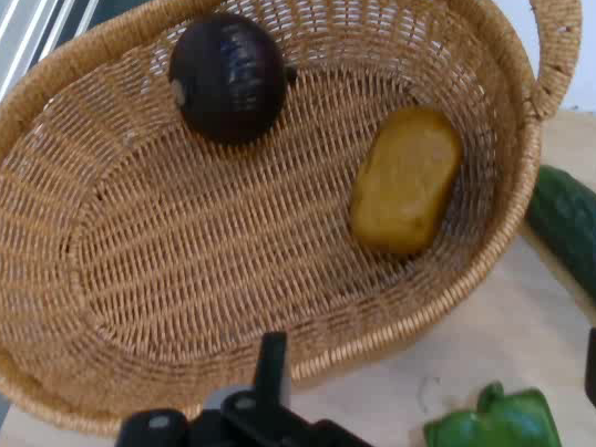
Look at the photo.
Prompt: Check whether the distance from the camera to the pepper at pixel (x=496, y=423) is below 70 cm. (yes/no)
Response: yes

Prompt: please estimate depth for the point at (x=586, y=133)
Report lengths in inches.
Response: Its depth is about 17.1 in.

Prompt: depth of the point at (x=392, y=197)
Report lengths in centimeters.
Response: Roughly 37.7 cm.

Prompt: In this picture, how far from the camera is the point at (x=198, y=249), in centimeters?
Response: About 45.0 cm.

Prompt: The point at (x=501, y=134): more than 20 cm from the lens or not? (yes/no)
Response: yes

